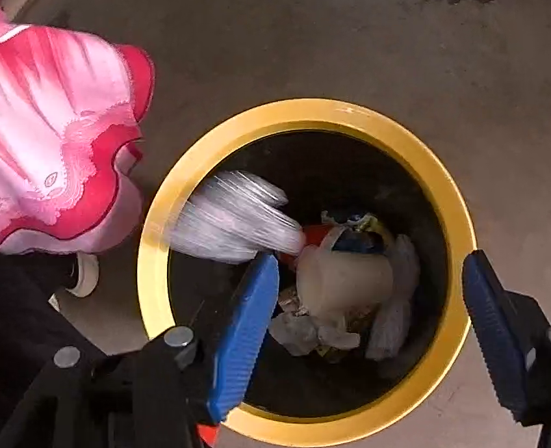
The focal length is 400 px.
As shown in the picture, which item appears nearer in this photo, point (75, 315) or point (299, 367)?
point (299, 367)

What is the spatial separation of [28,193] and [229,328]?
0.344m

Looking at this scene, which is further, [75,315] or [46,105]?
[75,315]

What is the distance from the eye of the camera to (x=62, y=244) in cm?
44.3

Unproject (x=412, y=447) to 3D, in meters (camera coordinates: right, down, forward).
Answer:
(0.164, 0.316, 0.468)

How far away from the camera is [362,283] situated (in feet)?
1.367

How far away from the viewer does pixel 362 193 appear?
0.418 metres

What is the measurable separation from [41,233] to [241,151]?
10.82 inches

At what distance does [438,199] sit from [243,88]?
49.7 cm

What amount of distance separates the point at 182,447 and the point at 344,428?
23.1 cm

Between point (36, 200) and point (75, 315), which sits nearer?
point (36, 200)

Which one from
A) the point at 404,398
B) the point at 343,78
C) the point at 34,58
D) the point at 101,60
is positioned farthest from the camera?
the point at 343,78

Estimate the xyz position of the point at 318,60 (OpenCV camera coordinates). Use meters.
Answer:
(0.067, -0.276, 0.637)

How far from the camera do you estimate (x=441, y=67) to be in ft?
1.825

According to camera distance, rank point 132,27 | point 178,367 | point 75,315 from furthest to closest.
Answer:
1. point 132,27
2. point 75,315
3. point 178,367

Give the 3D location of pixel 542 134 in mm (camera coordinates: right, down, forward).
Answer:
(387, -122, 478)

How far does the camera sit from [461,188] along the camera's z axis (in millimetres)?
511

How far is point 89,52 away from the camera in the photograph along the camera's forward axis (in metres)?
0.332

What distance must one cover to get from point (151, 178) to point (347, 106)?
0.495 m

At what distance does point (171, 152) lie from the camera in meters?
0.702

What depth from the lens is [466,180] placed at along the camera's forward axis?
511 millimetres

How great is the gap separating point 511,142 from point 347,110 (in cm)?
34.2

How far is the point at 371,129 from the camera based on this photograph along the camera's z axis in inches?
11.57
